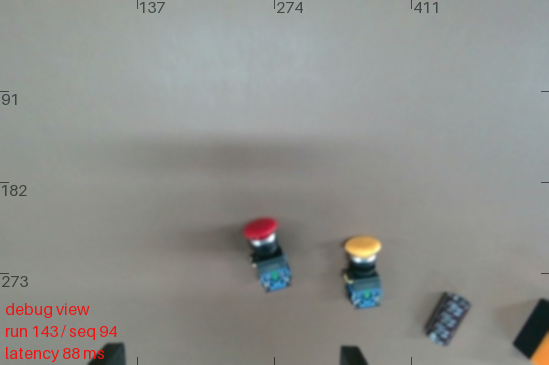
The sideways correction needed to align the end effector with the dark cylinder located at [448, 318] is 24 centimetres to the right.
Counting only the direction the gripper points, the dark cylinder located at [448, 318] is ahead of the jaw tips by 27 centimetres.
